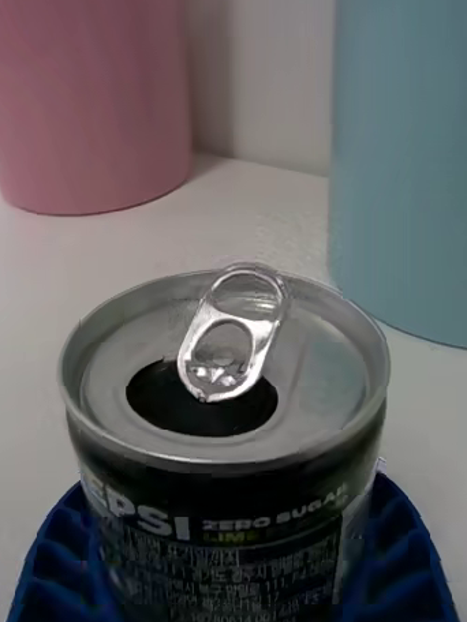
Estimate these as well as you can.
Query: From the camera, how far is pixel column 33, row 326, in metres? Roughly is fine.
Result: Maybe 0.27 m.
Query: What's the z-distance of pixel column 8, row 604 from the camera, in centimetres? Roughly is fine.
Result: Close to 16 cm.
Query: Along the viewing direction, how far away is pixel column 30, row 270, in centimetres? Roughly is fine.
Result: 32 cm or so.
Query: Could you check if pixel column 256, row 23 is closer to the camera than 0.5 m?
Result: yes
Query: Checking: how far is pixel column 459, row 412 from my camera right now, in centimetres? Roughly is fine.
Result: Depth: 21 cm.
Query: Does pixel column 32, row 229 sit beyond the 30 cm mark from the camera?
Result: yes
